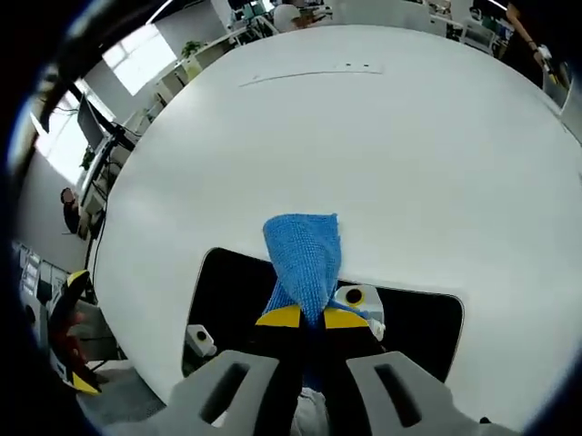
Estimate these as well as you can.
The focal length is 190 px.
Operator: What's the range from the camera to point (x=176, y=194)? Measure in centimetres. A rough figure will do. Spell it out.
Robot: Twenty-two centimetres
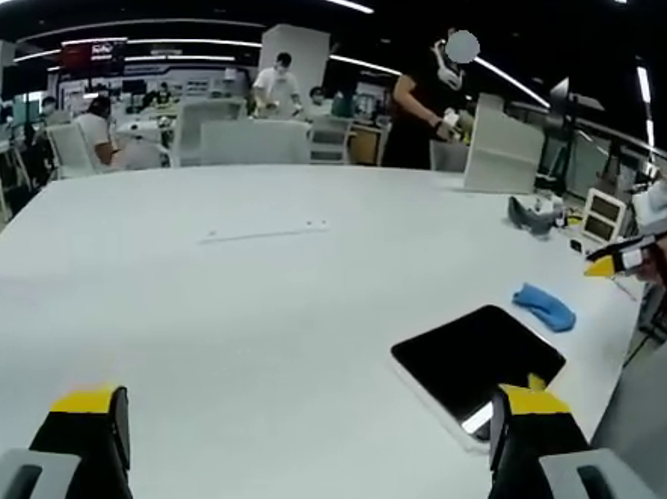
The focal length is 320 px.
Operator: What's the range from the camera to point (x=195, y=83)? Measure in centimetres. A rough figure will do. Spell it out.
Robot: Four hundred seventy-nine centimetres
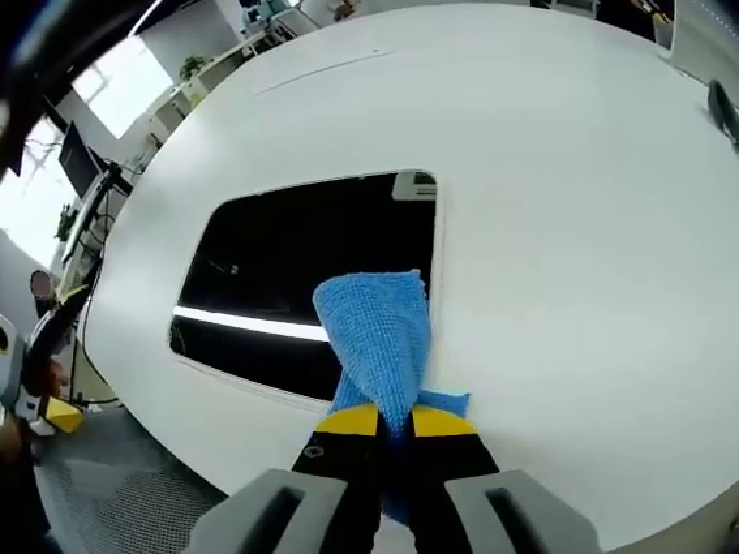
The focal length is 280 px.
Operator: What's the range from the camera to point (x=449, y=213)? Measure in centimetres. A rough figure will do. Spell it out.
Robot: Sixteen centimetres
